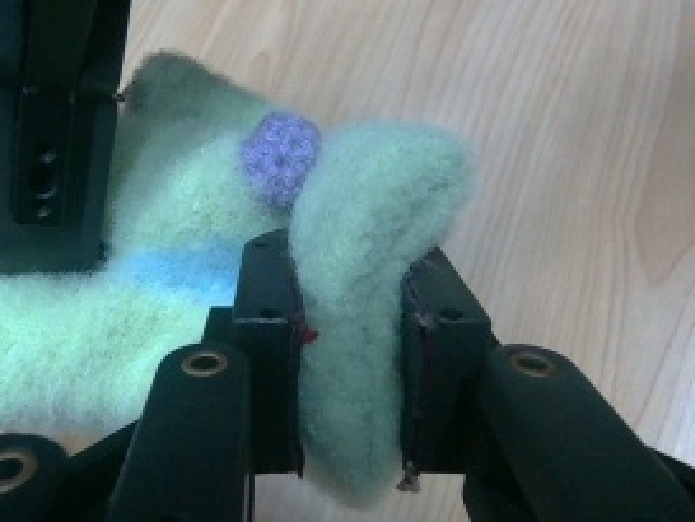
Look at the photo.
Given 120 mm, is the spot at column 329, row 457 nearer the camera than that? Return a boolean. True
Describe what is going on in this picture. A black two-fingered gripper is holding part of a fuzzy, pale green object between its jaws. More of the fuzzy material lies to the left, with a blue patch and a round purple piece on it. Everything is above a light surface with a wood-grain pattern.
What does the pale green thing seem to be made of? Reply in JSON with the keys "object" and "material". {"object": "pale green thing", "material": "fuzzy fabric, like felt or wool"}
what is distance of the point at pixel column 281, row 156 to the camera
Reply in plain English. Looks like 100 mm.
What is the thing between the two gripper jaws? Part of a fuzzy green soft object
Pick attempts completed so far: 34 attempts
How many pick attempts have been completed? 34 attempts
Give the 3D distance separating the spot at column 693, row 380 and the point at pixel column 281, row 156. Reply in plain English. Roughly 171 mm.
